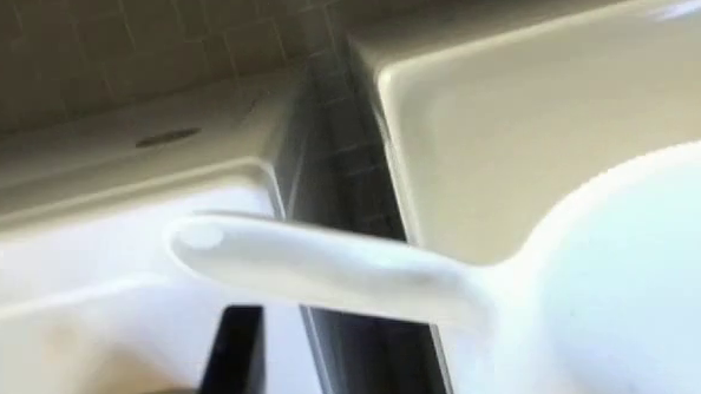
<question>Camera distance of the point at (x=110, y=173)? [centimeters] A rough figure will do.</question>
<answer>approximately 50 cm</answer>
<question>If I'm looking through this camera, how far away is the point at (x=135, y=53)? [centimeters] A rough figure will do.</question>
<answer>approximately 125 cm</answer>
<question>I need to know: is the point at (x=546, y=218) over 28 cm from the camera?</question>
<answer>yes</answer>
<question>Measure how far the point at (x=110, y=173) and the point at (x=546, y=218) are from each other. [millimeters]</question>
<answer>approximately 253 mm</answer>
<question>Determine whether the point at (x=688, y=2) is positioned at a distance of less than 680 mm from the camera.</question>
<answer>yes</answer>
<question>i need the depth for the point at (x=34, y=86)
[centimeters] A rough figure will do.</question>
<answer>approximately 126 cm</answer>
